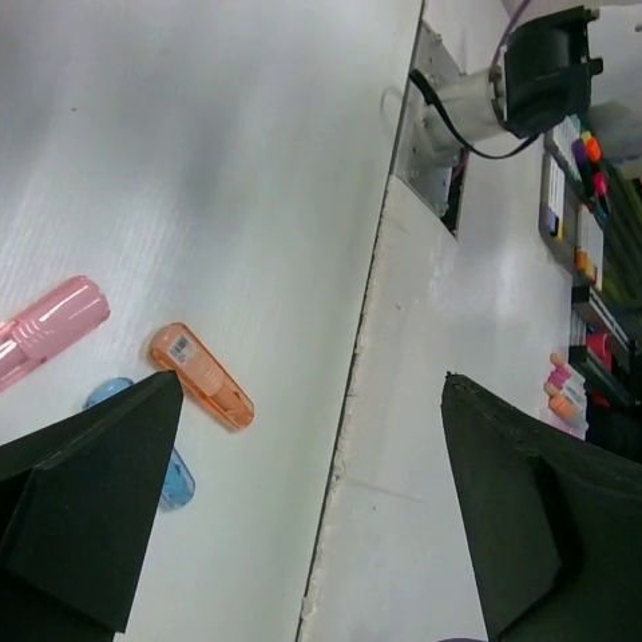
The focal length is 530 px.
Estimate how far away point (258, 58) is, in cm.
38.6
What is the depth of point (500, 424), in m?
0.102
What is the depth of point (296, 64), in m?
0.416
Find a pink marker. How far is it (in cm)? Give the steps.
Location: (74, 308)
Opposite edges: (3, 325), (33, 368)
Span in pixels = sqrt((33 - 3)^2 + (368 - 325)^2) = 52 px
Real span ≈ 2.4 cm
Depth = focal length * real span / span in pixels = 530 * 2.4 / 52 = 24.5 cm
